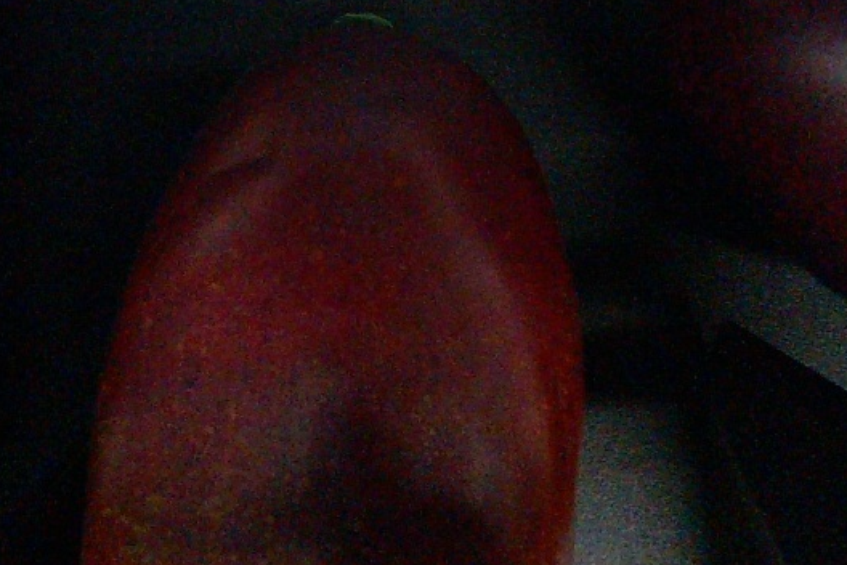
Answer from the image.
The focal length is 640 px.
- TCP line-up move for the dark red mango at (336, 318): 0.5 inches to the left, 1.1 inches up
